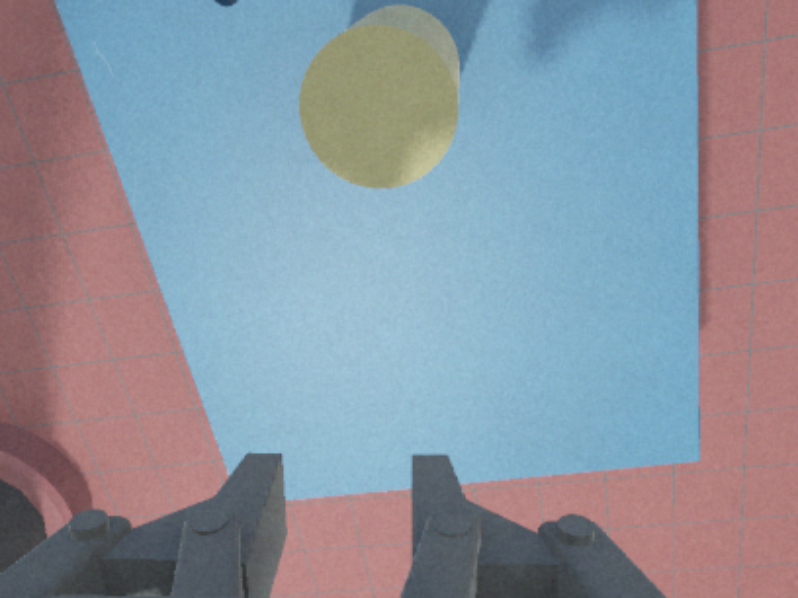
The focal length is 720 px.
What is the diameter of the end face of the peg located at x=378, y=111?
~3 centimeters
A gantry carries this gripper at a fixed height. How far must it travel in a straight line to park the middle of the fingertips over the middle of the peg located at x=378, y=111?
~5 centimeters
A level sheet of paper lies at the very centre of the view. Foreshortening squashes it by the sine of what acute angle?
~64 deg
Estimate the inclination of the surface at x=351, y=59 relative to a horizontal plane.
~0 deg
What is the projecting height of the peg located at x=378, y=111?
~6 centimeters
